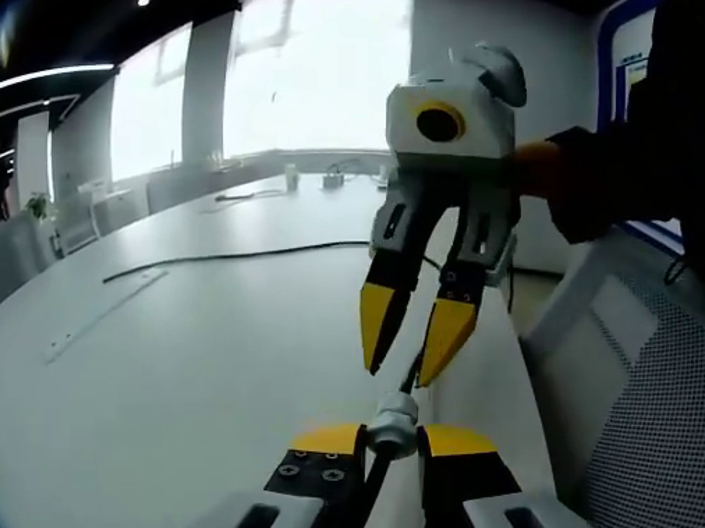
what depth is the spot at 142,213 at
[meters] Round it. 2.79
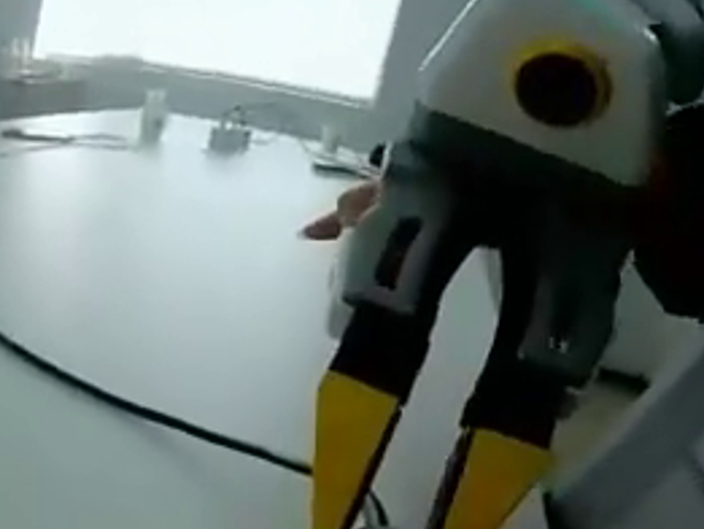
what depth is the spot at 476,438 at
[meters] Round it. 0.14
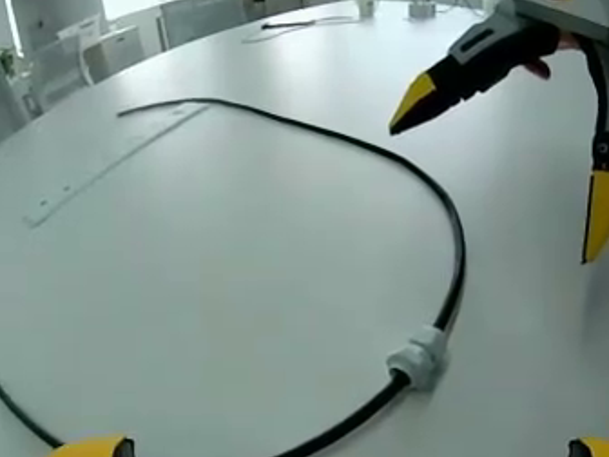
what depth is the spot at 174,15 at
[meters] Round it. 2.11
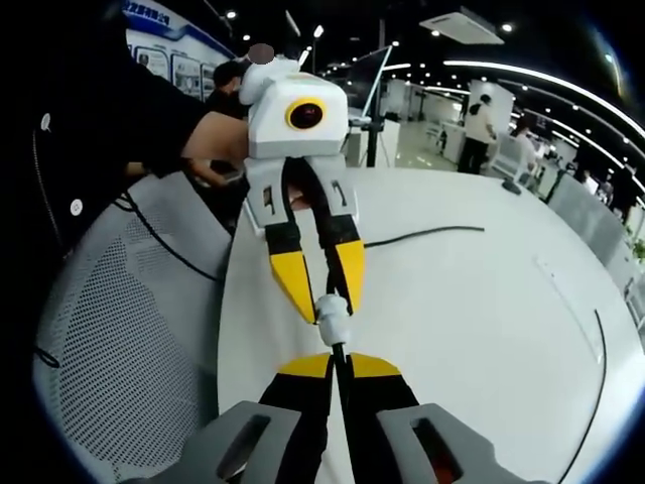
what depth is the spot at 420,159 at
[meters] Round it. 3.21
